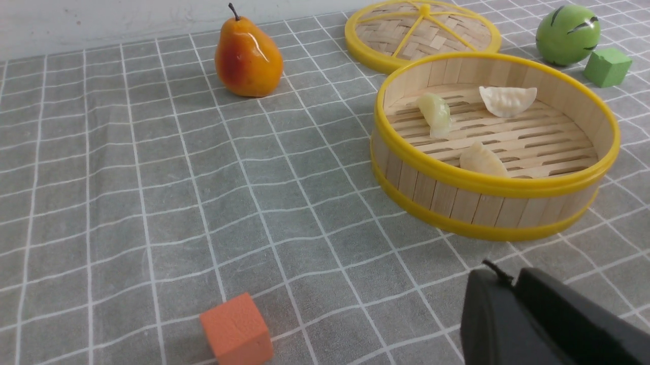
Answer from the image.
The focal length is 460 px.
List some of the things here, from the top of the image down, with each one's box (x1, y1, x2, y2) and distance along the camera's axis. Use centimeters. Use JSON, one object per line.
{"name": "woven steamer lid", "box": [345, 0, 501, 74], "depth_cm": 62.1}
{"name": "orange pear", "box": [215, 3, 283, 97], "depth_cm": 51.0}
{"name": "green block", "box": [583, 48, 632, 88], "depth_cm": 55.8}
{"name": "bamboo steamer basket", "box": [371, 52, 620, 241], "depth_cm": 43.7}
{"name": "white dumpling", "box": [479, 86, 537, 118], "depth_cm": 47.5}
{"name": "white dumpling", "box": [416, 93, 451, 138], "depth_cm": 45.4}
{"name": "white dumpling", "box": [460, 141, 509, 177], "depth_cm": 39.5}
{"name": "orange block", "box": [200, 293, 273, 365], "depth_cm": 29.2}

